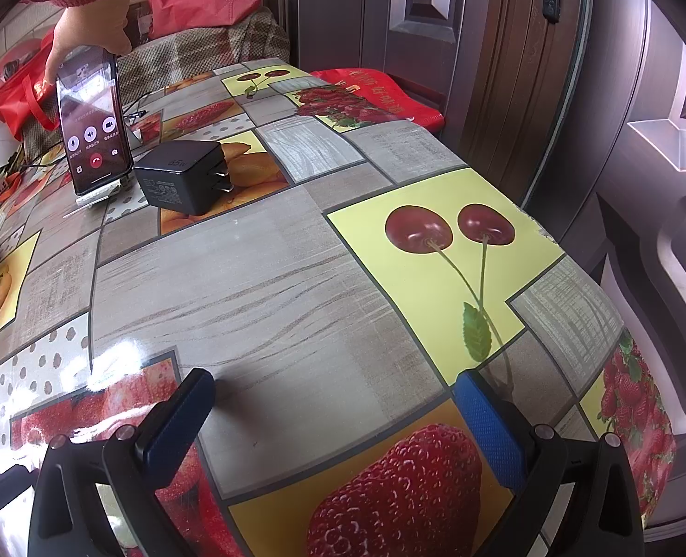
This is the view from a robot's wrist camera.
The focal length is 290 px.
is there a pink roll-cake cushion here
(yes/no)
No
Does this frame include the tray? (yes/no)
No
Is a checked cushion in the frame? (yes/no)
Yes
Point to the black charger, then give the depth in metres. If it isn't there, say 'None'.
(x=181, y=178), 0.15 m
